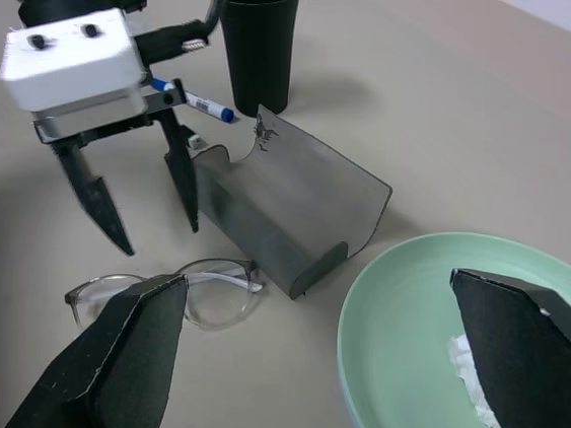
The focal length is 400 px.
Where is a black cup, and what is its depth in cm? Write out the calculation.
Location: (260, 52)
Endpoints: (227, 58), (291, 58)
Apparent span = 291 - 227 = 64 px
True span: about 5.9 cm
Depth = focal length * true span / apparent span = 400 * 5.9 / 64 = 36.9 cm
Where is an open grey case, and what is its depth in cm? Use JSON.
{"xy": [285, 218], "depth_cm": 31.8}
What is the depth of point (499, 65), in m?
0.479
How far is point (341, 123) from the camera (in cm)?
40.4
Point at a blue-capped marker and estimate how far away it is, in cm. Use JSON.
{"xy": [198, 102], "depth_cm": 41.4}
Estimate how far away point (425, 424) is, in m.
0.221
